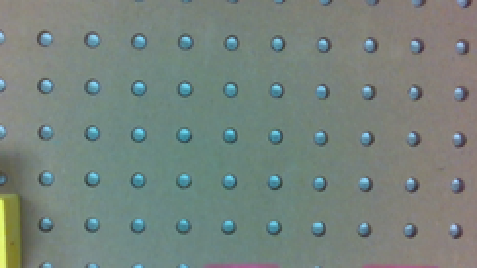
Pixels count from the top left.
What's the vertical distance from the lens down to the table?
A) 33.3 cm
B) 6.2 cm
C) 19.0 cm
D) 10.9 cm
A
